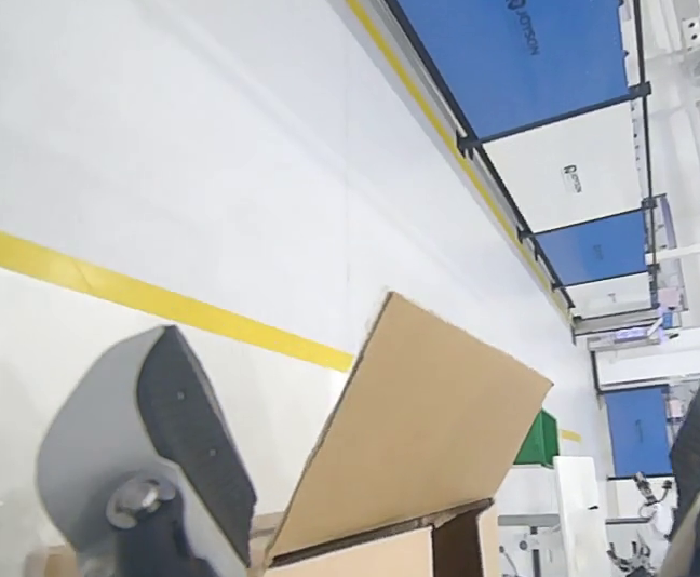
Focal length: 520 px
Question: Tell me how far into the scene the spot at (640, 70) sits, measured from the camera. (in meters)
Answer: 2.58

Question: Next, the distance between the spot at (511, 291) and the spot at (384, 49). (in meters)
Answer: 2.00

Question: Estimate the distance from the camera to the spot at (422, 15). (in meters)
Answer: 2.47

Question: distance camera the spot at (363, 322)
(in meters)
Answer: 1.91

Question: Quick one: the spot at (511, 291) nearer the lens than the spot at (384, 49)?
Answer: No.

